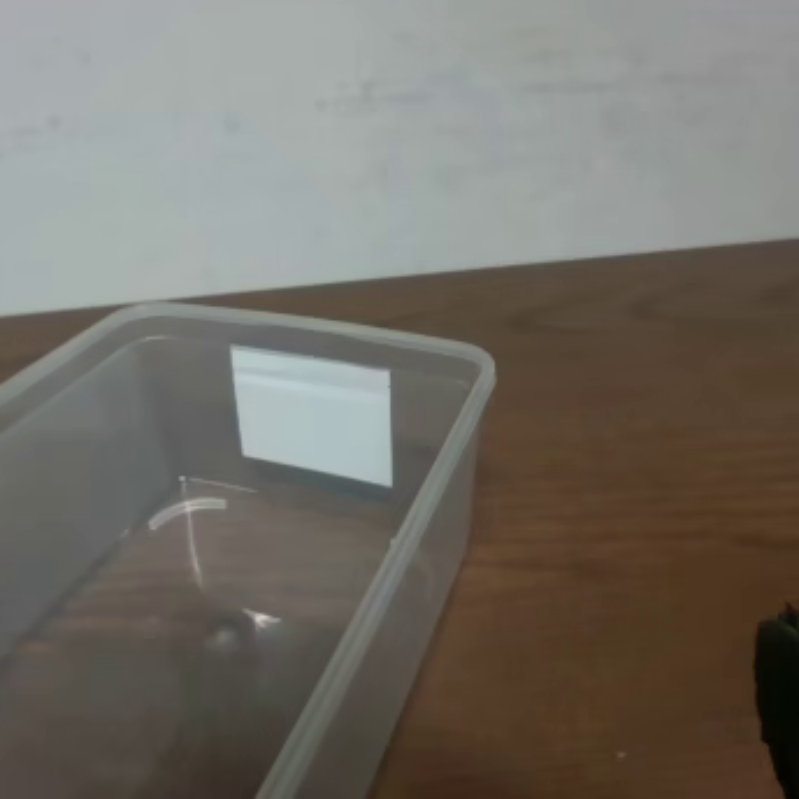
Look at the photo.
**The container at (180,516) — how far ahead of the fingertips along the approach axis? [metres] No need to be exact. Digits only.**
0.24

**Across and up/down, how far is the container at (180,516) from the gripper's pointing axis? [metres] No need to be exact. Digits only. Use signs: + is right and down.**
(-0.11, 0.15)

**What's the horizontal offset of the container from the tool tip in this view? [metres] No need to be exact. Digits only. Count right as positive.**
-0.11

